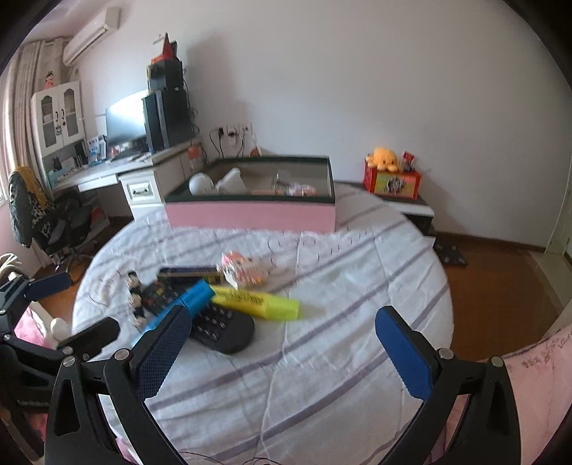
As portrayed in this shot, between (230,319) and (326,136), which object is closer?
(230,319)

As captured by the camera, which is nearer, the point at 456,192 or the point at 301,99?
the point at 301,99

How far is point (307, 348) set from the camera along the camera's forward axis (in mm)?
170

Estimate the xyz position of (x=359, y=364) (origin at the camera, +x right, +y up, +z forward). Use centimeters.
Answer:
(6.3, -9.7, 15.2)

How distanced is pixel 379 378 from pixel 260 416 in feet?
0.31

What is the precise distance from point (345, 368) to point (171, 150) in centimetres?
125.9

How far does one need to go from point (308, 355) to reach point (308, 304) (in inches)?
2.18

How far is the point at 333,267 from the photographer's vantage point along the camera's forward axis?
0.25 meters

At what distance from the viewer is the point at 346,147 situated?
1224 millimetres

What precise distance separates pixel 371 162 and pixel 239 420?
4.175 ft

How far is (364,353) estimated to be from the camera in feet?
0.52

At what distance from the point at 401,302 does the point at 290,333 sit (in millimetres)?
119

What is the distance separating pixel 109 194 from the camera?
172.4cm

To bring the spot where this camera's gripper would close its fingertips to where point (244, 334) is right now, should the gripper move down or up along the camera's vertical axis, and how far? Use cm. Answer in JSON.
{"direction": "down", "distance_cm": 3.9}

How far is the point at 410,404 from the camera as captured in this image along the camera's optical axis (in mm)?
114

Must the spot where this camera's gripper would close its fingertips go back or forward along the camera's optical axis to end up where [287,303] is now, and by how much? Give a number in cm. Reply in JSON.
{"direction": "forward", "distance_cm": 6.9}

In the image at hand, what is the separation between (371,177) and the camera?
3.656 ft

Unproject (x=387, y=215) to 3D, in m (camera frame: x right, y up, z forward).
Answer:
(0.182, 0.050, 0.345)

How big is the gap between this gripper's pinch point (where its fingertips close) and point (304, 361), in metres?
0.07

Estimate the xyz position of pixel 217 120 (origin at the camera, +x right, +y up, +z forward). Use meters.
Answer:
(-0.414, 0.812, 1.227)

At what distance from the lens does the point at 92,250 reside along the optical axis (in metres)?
1.47

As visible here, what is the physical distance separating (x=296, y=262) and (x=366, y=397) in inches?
6.79

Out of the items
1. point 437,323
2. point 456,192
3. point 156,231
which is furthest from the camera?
point 456,192

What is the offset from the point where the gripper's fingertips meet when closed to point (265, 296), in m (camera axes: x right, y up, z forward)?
(-0.016, -0.013, 0.077)

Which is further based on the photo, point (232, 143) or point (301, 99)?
point (232, 143)

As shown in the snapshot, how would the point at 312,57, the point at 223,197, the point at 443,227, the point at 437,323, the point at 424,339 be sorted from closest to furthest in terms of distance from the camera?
the point at 424,339
the point at 437,323
the point at 223,197
the point at 312,57
the point at 443,227

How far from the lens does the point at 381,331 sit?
9.6 centimetres
